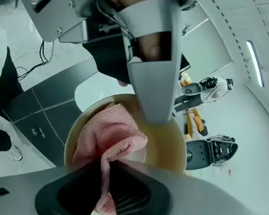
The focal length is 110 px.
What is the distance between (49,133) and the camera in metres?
0.246

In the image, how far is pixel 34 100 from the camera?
0.244 m

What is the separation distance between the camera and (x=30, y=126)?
0.217m

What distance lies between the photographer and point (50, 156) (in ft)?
0.732

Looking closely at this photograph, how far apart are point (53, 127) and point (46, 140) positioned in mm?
46

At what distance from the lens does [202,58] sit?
11.403 feet

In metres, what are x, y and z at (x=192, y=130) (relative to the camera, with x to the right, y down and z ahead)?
(1.716, 0.676, 3.231)

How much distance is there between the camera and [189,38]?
3246 millimetres

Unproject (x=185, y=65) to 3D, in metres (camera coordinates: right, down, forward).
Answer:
(1.674, -1.314, 3.418)

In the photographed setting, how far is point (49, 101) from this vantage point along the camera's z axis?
0.283m

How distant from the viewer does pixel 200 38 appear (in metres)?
3.148

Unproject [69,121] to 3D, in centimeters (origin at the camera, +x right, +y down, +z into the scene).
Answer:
(-20.1, 4.8, 30.5)

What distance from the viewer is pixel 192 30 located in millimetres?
3077
